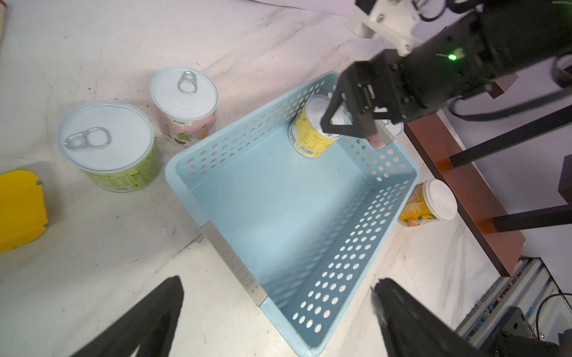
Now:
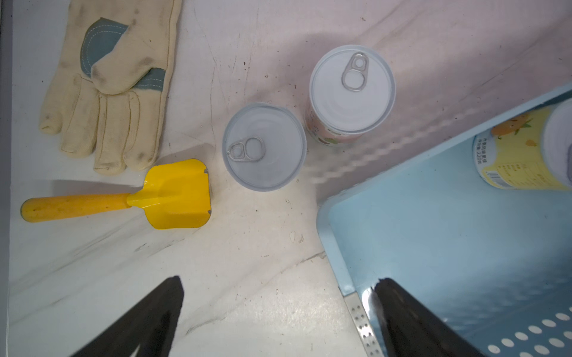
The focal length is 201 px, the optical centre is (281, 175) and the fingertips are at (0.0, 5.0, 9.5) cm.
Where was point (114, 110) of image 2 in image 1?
out of view
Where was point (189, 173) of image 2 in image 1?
[14, 191]
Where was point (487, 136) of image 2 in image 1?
[291, 126]
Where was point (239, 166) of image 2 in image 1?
[82, 155]
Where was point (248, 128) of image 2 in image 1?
[88, 121]
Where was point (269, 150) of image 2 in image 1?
[116, 137]
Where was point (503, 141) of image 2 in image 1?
[297, 124]
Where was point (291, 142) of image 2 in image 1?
[138, 128]
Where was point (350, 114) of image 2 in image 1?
[189, 108]
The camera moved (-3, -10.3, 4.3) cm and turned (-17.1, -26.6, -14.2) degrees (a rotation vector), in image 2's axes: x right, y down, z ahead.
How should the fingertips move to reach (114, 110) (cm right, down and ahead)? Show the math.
In image 1: out of view, so can't triangulate
Depth ≈ 23.3 cm
Right of the camera ≈ -19.3 cm
Down from the camera ≈ -7.1 cm
From the fingertips = (right, down, depth) - fingertips = (-19.3, -7.1, 23.3) - (0.0, 5.0, 9.5) = (-19.3, -12.1, 13.8) cm
Would closing now pinch that exact spot? no
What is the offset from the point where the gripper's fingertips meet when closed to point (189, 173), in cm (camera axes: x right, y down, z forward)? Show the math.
In image 1: (14, 191)
Lens distortion: small
Corrected for the turn = (14, 191) rotated by (17.1, 26.6, 14.2) degrees = (183, 97)
Parallax in y = 97 - 173 = -76 px
Pixels from centre = 97 - 175 = -78 px
Depth = (focal length * move down - pixels from centre * move ahead) / parallax = (201 * (-10.3) - (-78) * 4.3) / (-76) = (-2070.3 - (-335.4)) / (-76) = -1734.9 / (-76) = 22.8 cm
Right of the camera = (x - centre x) * depth / focal length = (189 - 281) * 22.8 / 201 = -10.4 cm
Down from the camera = (y - centre y) * depth / focal length = (173 - 175) * 22.8 / 201 = -0.2 cm
From the fingertips = (right, down, depth) - fingertips = (-10.4, -0.2, 22.8) - (0.0, 5.0, 9.5) = (-10.4, -5.2, 13.3) cm
Would closing now pinch that exact spot? no
